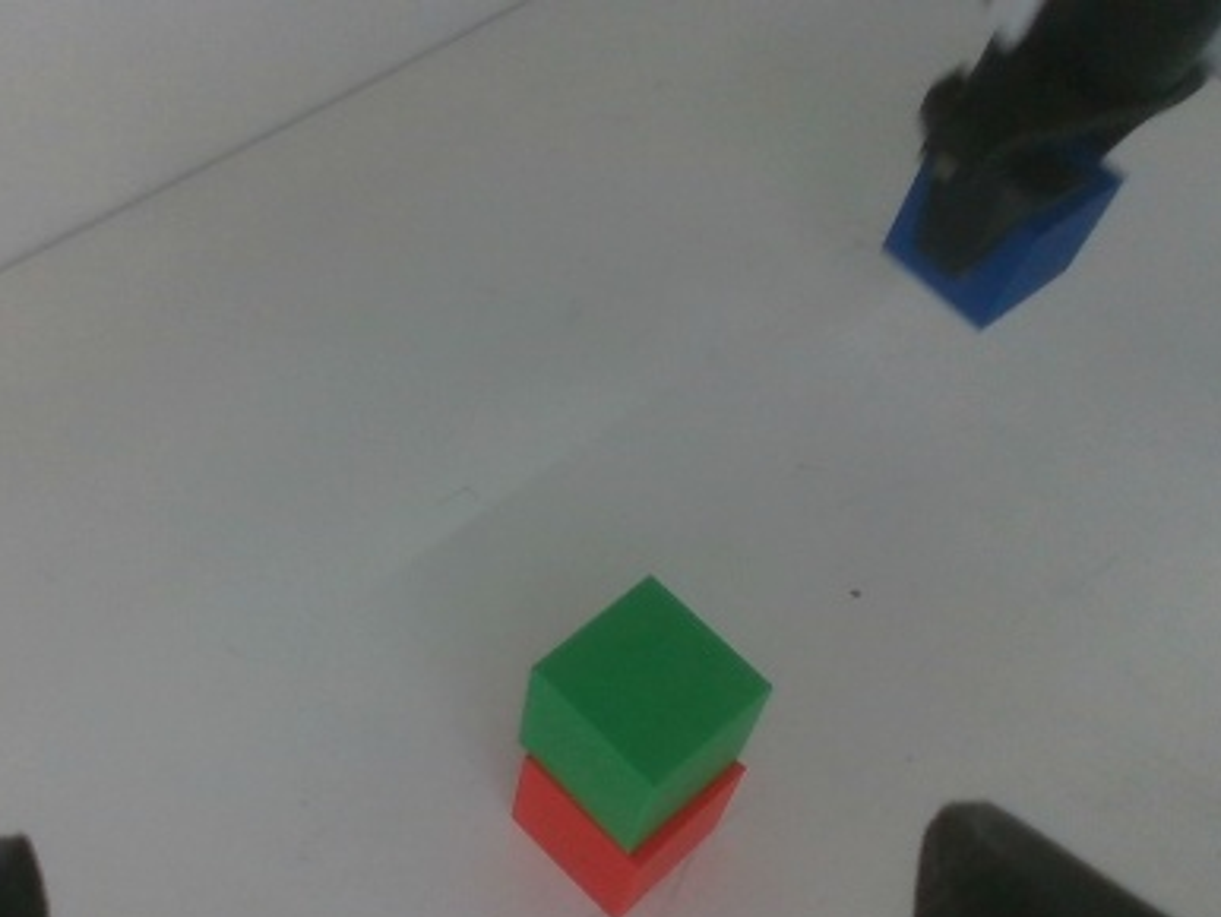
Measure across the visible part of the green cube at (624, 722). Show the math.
Physical size: about 6.6 cm
Opposite edges: (562, 781), (716, 636)
Size in pixels = sqrt((716 - 562)^2 + (781 - 636)^2) = 212 px
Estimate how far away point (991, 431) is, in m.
0.594
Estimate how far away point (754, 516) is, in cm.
57.2
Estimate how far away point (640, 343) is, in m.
0.624
